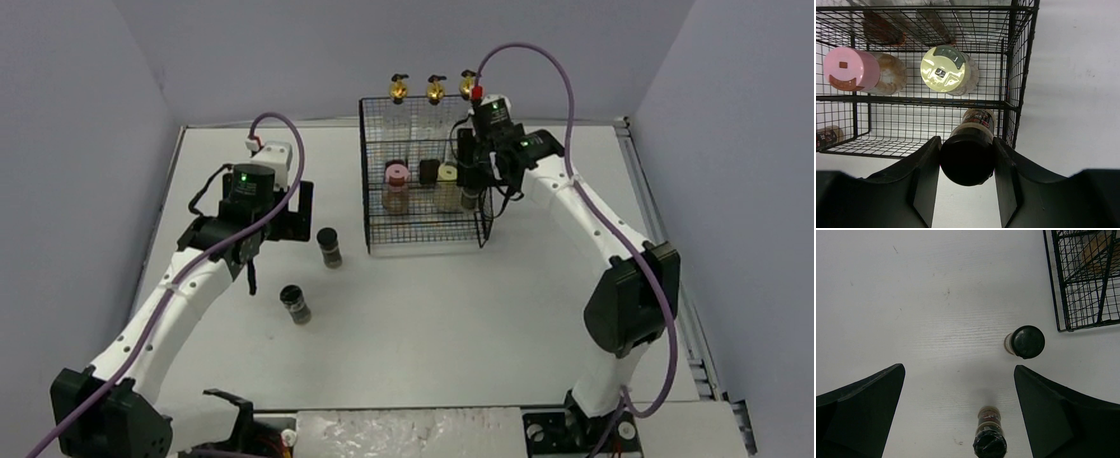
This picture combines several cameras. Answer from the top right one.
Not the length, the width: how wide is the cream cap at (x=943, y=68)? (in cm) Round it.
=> Measured across, the cream cap at (x=943, y=68) comes to 5 cm.
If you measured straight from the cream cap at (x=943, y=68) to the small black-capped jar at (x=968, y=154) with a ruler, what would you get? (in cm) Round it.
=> The direct distance between the cream cap at (x=943, y=68) and the small black-capped jar at (x=968, y=154) works out to 9 cm.
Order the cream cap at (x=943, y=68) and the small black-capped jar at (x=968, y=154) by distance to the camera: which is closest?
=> Measured from the camera, the closer of the cream cap at (x=943, y=68) and the small black-capped jar at (x=968, y=154) is the small black-capped jar.
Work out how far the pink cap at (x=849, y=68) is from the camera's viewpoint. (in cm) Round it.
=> In camera coordinates, the pink cap at (x=849, y=68) has a depth of 20 cm.
